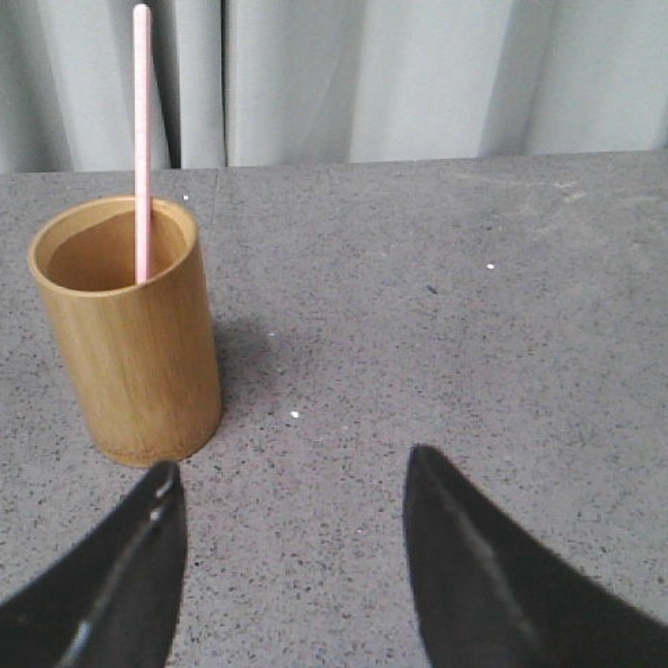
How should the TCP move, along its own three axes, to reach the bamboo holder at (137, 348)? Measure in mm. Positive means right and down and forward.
-75, 55, 196
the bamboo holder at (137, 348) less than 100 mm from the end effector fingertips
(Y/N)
N
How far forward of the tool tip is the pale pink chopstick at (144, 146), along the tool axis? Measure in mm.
260
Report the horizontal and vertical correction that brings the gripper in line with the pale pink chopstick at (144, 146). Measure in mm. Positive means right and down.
-79, -30
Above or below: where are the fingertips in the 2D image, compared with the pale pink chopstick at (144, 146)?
below
